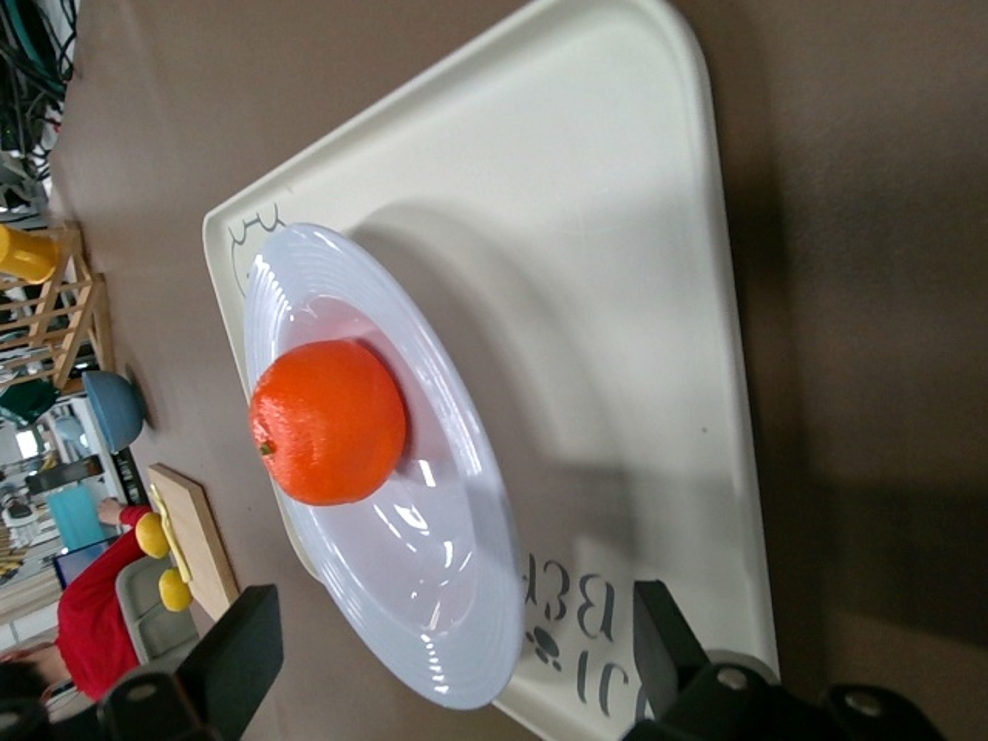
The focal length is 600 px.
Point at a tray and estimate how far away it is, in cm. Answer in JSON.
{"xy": [533, 186], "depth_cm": 18.5}
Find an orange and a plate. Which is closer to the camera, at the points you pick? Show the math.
Orange: at (328, 405), depth: about 24.2 cm
Plate: at (417, 562), depth: about 31.9 cm
Compare the depths: 24.2 < 31.9
Closer: orange
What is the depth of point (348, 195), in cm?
26.9
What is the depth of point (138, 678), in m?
0.10
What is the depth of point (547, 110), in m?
0.17
